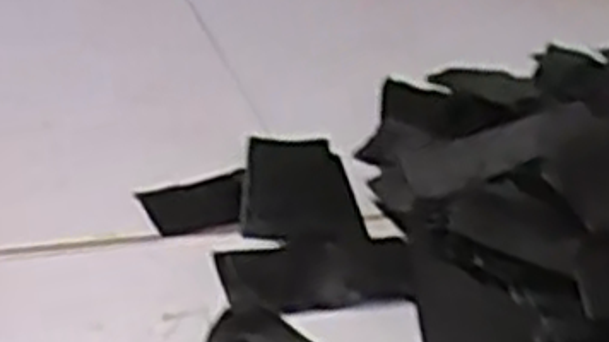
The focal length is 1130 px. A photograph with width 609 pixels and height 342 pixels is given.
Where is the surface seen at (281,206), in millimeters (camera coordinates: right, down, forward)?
(-15, 22, 727)

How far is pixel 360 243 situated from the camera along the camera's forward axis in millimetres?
707

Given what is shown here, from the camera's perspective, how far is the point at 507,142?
0.739 m

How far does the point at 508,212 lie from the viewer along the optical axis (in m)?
0.689

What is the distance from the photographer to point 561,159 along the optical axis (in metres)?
0.692

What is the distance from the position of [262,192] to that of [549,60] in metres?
0.256

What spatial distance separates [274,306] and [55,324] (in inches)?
4.84

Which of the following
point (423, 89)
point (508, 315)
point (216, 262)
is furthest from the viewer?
point (423, 89)

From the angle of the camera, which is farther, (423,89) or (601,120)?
(423,89)

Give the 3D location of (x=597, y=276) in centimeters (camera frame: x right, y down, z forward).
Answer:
(15.8, 5.6, 65.5)

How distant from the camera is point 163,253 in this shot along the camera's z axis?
68.1 cm

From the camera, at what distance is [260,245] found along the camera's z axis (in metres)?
0.696

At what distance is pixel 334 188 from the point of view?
0.755 meters

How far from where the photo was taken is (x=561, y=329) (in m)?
0.625

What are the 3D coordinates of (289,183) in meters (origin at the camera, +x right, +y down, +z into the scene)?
(-0.010, 0.008, 0.755)

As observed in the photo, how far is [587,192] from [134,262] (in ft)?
0.861

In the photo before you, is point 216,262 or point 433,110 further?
point 433,110

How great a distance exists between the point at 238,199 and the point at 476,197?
0.478ft

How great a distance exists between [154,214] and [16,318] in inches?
5.27

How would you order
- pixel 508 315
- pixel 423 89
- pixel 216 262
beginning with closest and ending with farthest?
1. pixel 508 315
2. pixel 216 262
3. pixel 423 89

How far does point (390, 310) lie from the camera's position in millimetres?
657

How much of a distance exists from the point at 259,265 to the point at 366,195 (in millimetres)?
114

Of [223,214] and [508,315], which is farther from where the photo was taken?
[223,214]
